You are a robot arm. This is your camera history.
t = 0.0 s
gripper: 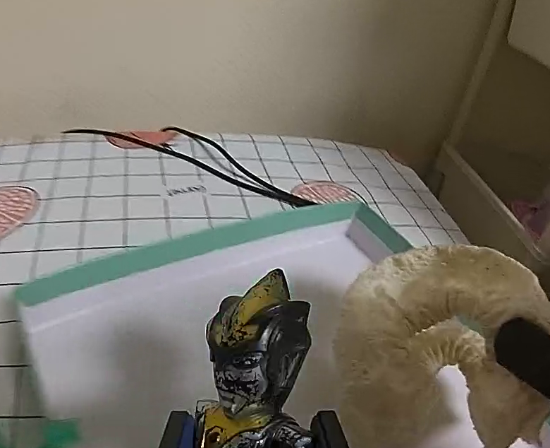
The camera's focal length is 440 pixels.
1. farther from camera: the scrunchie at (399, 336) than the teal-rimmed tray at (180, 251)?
No
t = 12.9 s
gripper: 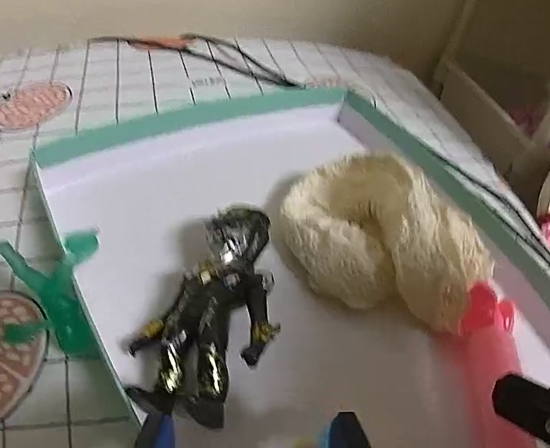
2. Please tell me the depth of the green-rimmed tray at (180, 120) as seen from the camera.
Roughly 0.262 m from the viewpoint.
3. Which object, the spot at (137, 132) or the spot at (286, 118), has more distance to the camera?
The spot at (286, 118) is deeper.
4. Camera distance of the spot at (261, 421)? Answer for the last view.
0.161 m, roughly.
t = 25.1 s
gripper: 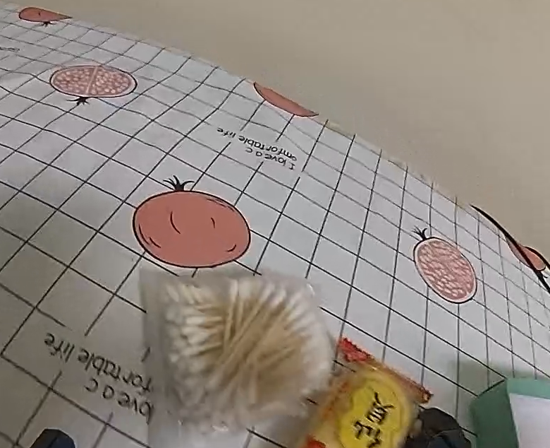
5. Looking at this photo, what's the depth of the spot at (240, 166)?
Its depth is about 0.314 m.
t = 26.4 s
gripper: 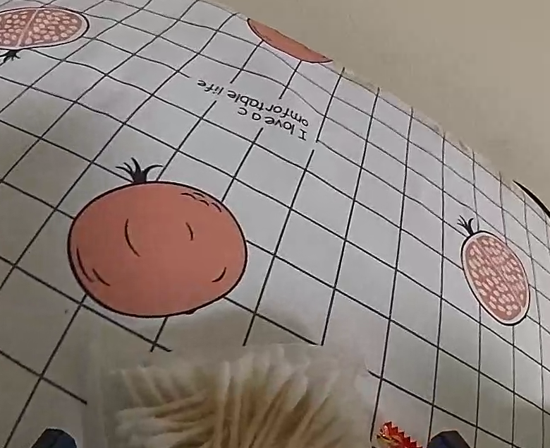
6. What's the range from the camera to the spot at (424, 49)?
Depth: 0.327 m.
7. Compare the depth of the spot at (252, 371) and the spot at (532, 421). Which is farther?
The spot at (532, 421) is more distant.
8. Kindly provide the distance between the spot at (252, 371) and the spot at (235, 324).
The distance is about 0.039 m.
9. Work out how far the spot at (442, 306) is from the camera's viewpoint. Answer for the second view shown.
I'd estimate 0.191 m.
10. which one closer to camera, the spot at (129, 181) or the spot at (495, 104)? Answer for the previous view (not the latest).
The spot at (129, 181) is nearer.
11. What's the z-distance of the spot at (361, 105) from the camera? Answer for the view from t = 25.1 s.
Its depth is about 0.446 m.
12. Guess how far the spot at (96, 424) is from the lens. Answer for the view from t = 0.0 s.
Roughly 0.164 m from the viewpoint.
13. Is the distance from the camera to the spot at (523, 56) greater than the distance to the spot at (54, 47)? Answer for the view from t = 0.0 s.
Yes
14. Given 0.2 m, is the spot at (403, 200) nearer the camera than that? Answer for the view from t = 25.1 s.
No
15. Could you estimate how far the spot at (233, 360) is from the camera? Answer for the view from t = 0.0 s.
About 0.111 m.
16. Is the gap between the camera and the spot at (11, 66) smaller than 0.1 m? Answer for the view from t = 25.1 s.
No
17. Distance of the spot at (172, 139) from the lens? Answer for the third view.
Close to 0.309 m.
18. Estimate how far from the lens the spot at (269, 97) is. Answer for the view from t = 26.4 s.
The spot at (269, 97) sits about 0.249 m away.
